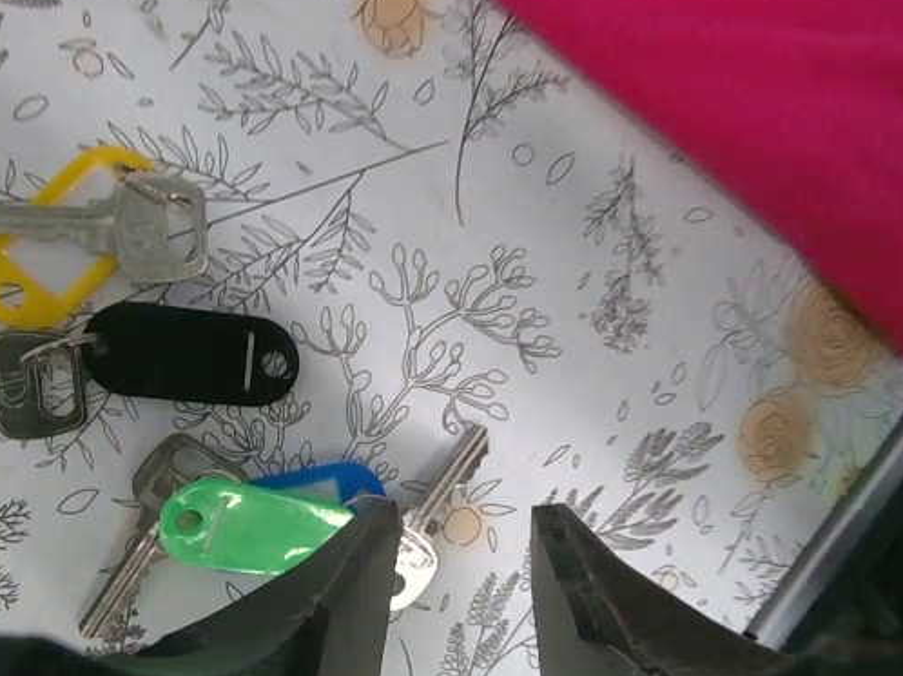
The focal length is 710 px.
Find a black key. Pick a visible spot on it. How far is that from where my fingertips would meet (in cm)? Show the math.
Where the fingertips would meet: at (459, 520), depth ≈ 14.9 cm
Black key: at (176, 354), depth ≈ 16.5 cm
Forward = object depth - fingertip depth = 16.5 - 14.9 = 1.6 cm
Right of the fingertips ≈ -6.7 cm
Down from the fingertips ≈ -3.7 cm
Distance = sqrt(forward^2 + right^2 + down^2) = sqrt(1.6^2 + (-6.7)^2 + (-3.7)^2) = 7.8 cm
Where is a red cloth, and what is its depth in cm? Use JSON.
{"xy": [874, 118], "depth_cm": 20.0}
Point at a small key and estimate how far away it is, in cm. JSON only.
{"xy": [124, 223], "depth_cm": 15.9}
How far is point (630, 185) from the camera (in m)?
0.201
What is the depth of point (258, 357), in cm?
17.1
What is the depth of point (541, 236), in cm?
19.4
